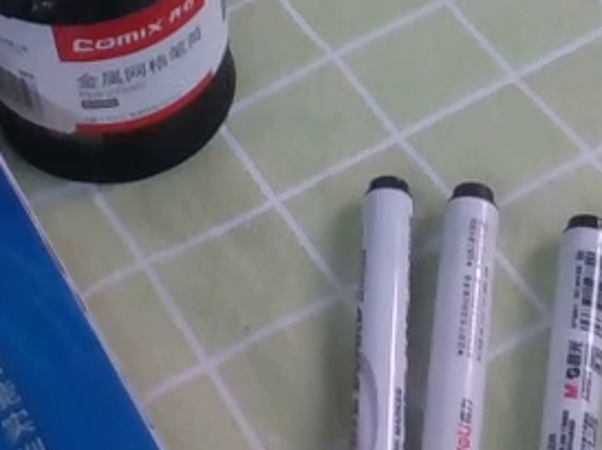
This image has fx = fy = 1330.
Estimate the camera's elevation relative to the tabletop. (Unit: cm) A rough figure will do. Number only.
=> 36
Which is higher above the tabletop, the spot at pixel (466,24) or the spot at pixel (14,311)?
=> spot at pixel (14,311)
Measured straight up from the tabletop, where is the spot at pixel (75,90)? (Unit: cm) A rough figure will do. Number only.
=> 5
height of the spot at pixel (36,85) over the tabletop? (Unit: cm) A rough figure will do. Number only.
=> 5
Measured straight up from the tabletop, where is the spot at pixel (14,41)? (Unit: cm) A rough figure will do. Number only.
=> 7
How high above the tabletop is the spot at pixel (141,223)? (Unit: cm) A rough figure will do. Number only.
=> 0
